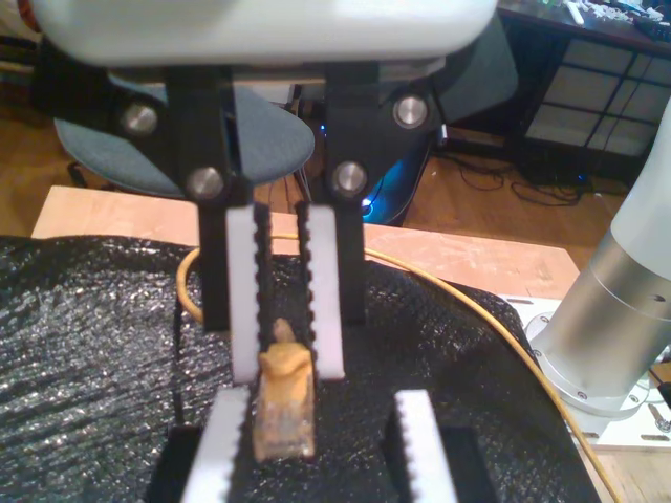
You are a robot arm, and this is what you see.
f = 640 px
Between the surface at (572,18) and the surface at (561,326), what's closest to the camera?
surface at (561,326)

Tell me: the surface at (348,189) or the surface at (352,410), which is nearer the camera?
surface at (348,189)

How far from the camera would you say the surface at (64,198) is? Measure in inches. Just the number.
23.7

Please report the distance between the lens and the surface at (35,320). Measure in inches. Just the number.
15.5

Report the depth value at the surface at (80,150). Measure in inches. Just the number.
40.9

